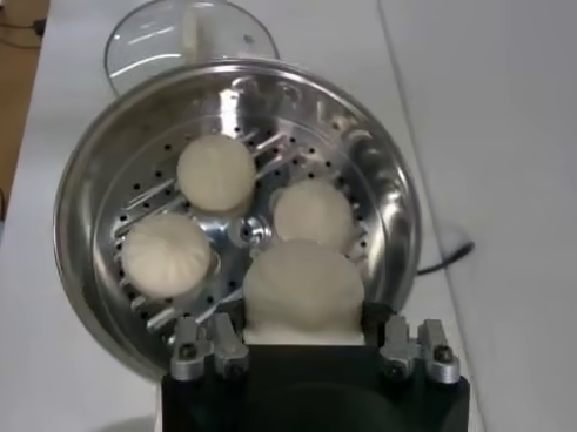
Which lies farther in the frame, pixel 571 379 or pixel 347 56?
pixel 347 56

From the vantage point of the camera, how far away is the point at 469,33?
494 mm

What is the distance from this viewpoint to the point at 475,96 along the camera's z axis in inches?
19.14

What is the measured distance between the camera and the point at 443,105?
1.826 feet

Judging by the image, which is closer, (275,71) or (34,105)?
(275,71)

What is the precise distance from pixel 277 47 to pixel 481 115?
0.370 metres

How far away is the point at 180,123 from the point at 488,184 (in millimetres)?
365

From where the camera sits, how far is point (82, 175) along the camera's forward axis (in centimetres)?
32.1

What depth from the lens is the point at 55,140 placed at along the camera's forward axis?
553mm

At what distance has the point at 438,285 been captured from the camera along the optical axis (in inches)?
20.98

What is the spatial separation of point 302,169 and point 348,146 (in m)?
0.054

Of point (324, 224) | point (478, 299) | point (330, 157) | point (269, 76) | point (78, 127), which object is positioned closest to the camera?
point (324, 224)

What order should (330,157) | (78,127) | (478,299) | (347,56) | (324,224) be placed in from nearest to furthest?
(324,224), (330,157), (478,299), (78,127), (347,56)

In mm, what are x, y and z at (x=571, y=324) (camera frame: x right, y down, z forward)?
(259, 99, 351)

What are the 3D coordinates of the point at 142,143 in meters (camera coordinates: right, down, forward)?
(-0.152, -0.075, 0.399)

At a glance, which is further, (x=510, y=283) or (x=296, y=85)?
(x=510, y=283)

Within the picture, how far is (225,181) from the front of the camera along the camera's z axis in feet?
1.201

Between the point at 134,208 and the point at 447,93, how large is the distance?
1.459 feet

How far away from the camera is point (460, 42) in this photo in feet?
1.688

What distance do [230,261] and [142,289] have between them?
0.083m

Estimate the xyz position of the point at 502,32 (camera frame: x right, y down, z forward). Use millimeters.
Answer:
(241, -207, 434)

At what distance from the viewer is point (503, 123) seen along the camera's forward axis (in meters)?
0.437

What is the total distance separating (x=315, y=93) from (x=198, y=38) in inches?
12.30
